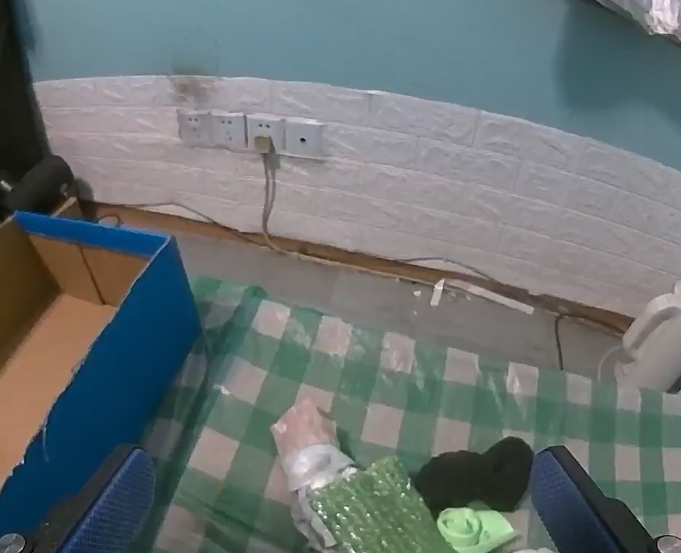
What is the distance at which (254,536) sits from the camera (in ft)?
0.92

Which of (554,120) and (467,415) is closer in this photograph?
(467,415)

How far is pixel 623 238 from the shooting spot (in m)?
0.80

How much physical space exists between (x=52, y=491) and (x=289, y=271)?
0.84 metres

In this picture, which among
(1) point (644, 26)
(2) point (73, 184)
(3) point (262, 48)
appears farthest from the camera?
(2) point (73, 184)

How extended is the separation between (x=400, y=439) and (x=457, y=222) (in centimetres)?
64.3

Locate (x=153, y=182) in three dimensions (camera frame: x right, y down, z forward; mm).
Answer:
(-480, -250, 1080)

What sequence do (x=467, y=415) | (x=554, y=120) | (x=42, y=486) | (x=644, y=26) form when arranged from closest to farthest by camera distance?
(x=42, y=486)
(x=467, y=415)
(x=644, y=26)
(x=554, y=120)

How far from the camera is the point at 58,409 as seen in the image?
229mm

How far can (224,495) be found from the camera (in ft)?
0.97

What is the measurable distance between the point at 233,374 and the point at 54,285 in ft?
0.89

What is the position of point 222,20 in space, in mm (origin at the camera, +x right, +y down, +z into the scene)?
(-227, -503, 758)

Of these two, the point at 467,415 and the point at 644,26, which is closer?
the point at 467,415

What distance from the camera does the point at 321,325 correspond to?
41.1 centimetres

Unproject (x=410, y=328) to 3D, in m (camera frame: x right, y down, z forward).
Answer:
(0.147, 0.107, 0.936)

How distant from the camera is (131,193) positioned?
3.686ft

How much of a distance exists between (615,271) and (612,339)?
0.17m

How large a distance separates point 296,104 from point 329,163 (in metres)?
0.14

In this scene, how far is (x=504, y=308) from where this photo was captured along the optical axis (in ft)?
3.21

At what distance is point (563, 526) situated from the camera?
0.08 metres

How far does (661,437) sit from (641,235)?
0.58 metres

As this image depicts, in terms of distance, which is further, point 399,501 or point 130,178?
point 130,178

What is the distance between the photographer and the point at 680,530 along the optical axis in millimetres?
277
